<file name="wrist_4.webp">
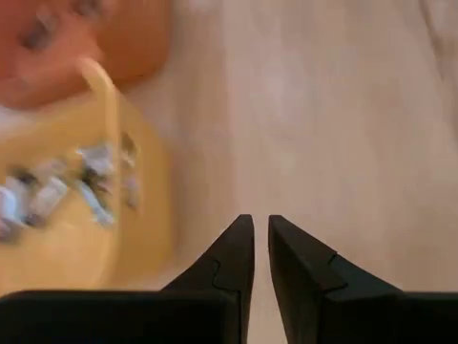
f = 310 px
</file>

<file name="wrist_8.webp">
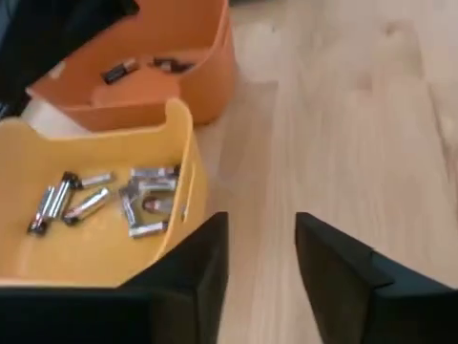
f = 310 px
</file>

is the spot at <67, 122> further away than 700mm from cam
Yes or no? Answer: No.
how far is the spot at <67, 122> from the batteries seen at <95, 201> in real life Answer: 150mm.
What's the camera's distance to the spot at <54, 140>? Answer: 293mm.
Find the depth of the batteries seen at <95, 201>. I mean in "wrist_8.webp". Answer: 292mm.
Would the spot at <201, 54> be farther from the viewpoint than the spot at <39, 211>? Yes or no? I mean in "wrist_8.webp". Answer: Yes.
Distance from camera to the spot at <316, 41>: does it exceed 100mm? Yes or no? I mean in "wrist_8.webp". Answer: Yes.
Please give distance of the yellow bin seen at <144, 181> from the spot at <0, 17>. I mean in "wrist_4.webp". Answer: 271mm.
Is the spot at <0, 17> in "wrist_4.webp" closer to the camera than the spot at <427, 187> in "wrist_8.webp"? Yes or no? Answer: No.
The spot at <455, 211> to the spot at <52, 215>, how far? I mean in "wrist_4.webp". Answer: 290mm.
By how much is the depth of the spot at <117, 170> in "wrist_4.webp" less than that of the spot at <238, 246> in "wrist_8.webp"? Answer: 75mm.
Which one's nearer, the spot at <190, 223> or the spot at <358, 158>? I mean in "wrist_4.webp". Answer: The spot at <358, 158>.
